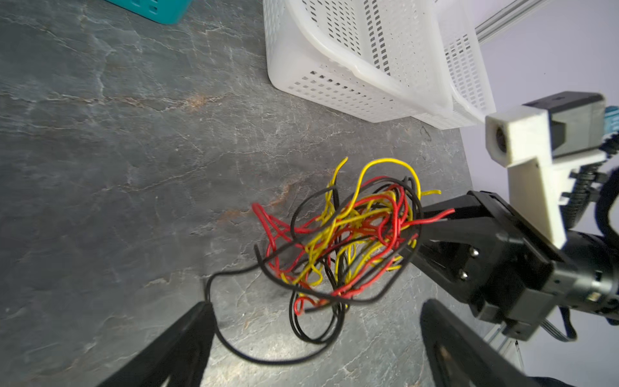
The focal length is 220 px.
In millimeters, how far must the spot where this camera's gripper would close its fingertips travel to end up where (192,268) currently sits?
120

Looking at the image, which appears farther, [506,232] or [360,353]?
[360,353]

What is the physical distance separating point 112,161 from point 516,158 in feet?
0.89

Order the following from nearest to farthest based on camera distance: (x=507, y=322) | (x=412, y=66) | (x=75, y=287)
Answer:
(x=75, y=287) < (x=507, y=322) < (x=412, y=66)

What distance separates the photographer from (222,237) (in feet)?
0.61

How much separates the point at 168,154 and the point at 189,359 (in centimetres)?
14.4

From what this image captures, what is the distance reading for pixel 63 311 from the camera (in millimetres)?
127

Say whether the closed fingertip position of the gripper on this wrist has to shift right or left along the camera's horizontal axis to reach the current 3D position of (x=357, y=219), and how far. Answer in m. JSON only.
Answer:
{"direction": "right", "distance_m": 0.035}

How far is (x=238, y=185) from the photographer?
0.670 feet

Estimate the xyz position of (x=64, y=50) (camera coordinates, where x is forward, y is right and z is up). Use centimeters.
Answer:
(15.0, -17.2, 9.0)

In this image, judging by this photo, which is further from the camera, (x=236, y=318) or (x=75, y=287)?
(x=236, y=318)

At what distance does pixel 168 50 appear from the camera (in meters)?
0.19

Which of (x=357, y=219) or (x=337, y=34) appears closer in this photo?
(x=357, y=219)

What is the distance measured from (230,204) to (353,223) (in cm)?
11.0

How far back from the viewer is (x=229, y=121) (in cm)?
21.2

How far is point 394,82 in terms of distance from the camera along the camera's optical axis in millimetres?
202

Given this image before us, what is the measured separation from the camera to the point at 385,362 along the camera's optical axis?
271 mm

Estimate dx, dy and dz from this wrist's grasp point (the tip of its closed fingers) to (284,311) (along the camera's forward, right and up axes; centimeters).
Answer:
(11.2, -2.7, -5.6)

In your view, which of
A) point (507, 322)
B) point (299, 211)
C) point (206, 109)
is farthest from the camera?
point (299, 211)

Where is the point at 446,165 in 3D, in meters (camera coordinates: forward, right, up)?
(0.518, 0.316, 0.056)

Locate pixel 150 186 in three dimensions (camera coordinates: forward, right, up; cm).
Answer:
(16.4, -12.3, 0.3)

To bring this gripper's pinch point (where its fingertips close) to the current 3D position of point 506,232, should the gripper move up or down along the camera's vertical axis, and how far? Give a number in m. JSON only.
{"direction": "up", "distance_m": 0.024}

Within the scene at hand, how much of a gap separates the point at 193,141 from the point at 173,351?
0.15 meters

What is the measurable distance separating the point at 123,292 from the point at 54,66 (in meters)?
0.15

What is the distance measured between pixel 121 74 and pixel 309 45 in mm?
146

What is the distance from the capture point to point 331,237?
0.17m

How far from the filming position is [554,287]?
13.0 cm
